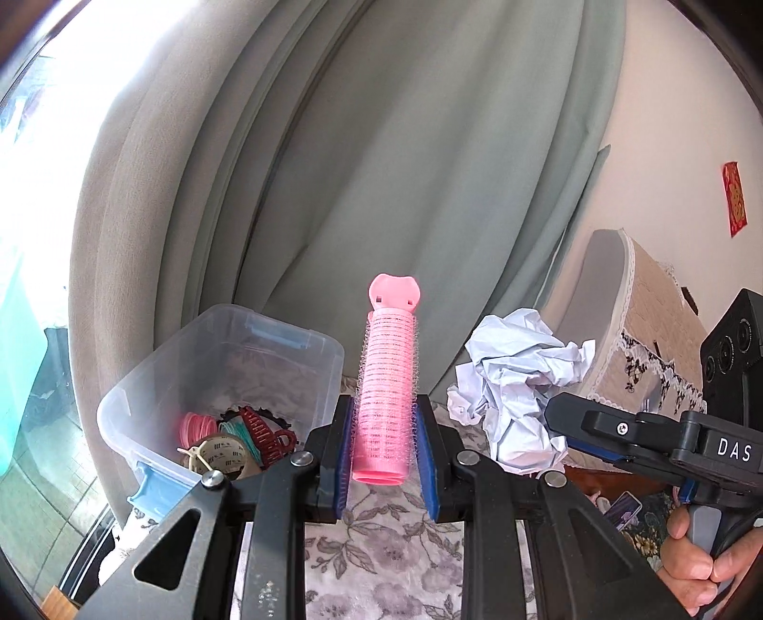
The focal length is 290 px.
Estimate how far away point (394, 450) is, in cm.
9.7
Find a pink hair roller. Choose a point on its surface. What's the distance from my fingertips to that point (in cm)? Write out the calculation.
Where the fingertips would meet: at (378, 403), depth: about 13.1 cm
Pink hair roller: at (387, 369), depth: about 11.8 cm
Forward = object depth - fingertip depth = 11.8 - 13.1 = -1.3 cm
Right of the fingertips: about 0.4 cm
Down from the fingertips: about -1.8 cm
Total distance = sqrt(forward^2 + right^2 + down^2) = sqrt((-1.3)^2 + 0.4^2 + (-1.8)^2) = 2.3 cm
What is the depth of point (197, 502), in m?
0.053
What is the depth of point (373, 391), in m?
0.112
